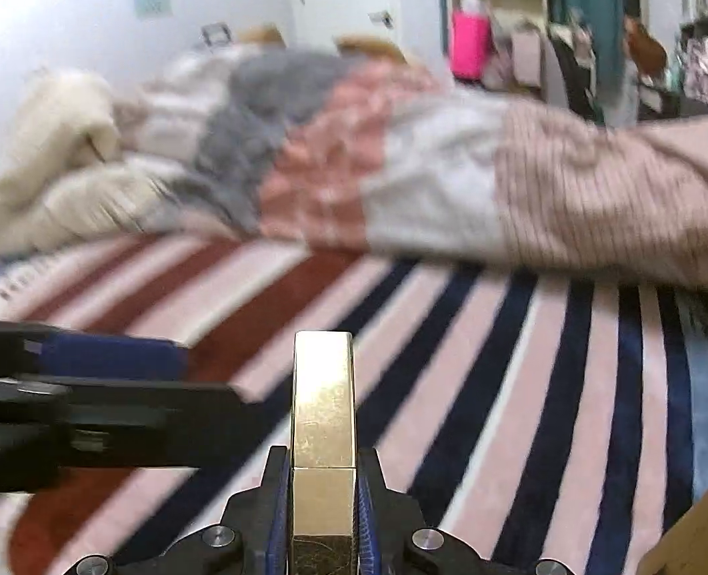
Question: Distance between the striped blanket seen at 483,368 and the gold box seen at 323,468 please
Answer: roughly 273 millimetres

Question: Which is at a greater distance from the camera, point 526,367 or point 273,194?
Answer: point 273,194

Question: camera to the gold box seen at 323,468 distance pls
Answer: roughly 102 millimetres

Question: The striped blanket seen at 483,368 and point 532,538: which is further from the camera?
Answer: the striped blanket seen at 483,368

